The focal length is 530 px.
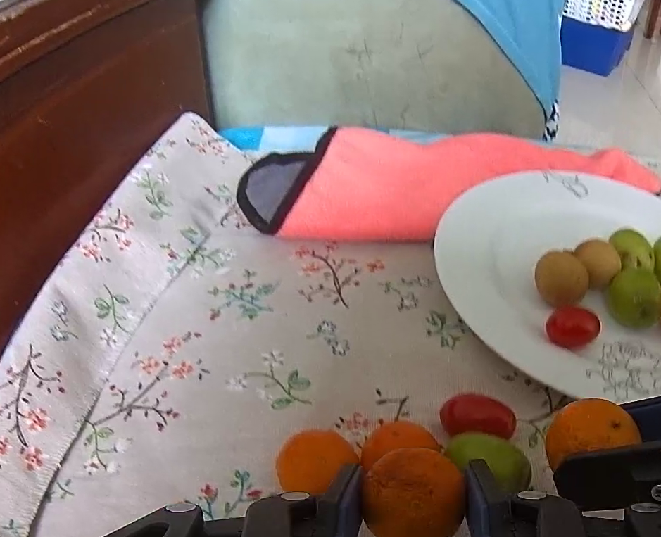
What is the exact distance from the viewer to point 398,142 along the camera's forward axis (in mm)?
357

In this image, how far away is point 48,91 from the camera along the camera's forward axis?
0.258 meters

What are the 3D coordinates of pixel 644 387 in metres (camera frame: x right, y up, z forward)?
(0.141, -0.051, 0.202)

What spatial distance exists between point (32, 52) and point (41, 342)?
0.147 metres

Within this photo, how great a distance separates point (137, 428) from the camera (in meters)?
0.225

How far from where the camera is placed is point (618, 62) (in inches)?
64.20

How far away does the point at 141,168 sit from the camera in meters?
0.346

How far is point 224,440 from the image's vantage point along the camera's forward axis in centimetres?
21.6

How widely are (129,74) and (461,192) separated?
245 mm

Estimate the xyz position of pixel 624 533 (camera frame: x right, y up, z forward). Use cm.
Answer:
(5.4, -4.8, 7.7)

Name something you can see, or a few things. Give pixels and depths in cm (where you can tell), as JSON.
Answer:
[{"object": "red cherry tomato", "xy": [478, 415], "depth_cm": 19.7}, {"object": "floral tablecloth", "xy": [150, 354], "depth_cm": 26.1}, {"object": "green fruit", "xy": [488, 457]}]

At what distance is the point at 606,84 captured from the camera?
1.522 m

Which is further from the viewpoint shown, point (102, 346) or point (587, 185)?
point (587, 185)

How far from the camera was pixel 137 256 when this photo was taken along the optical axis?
11.92 inches

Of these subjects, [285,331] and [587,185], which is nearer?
[285,331]

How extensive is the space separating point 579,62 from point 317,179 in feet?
5.510

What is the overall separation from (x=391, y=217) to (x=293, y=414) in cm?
13.8

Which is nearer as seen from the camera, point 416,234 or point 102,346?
point 102,346
